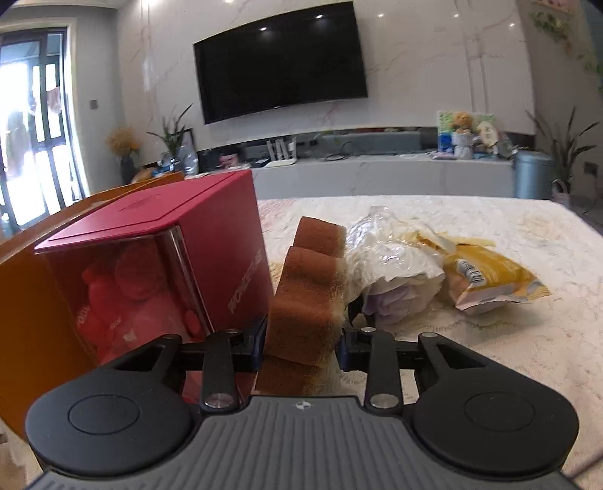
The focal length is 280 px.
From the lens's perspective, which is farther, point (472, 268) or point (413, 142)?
point (413, 142)

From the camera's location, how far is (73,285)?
0.12 meters

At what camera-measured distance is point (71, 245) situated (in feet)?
0.33

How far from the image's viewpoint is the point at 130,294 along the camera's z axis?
0.12 metres

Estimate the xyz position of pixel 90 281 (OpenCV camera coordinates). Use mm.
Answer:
(-111, 15, 117)

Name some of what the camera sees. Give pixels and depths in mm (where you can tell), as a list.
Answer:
- yellow packet (494, 279): 163 mm
- red box (158, 264): 105 mm
- brown sponge (307, 298)
- crumpled plastic bag (392, 271): 166 mm
- orange container (34, 302)

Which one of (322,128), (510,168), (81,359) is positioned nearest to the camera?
(81,359)

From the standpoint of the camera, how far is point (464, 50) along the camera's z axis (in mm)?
1165

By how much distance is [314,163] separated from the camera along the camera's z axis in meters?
1.59

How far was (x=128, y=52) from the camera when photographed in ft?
5.66

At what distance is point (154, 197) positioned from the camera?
156 mm

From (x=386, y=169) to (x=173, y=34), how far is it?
1.98 meters

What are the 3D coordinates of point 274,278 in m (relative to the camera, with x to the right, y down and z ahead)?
(-0.028, 0.025, 0.285)

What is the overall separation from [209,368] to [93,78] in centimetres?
296.7

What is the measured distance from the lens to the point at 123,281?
0.367 feet

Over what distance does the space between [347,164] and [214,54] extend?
3.979 ft

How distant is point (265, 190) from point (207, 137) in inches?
28.02

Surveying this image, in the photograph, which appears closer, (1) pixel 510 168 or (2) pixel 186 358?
(2) pixel 186 358
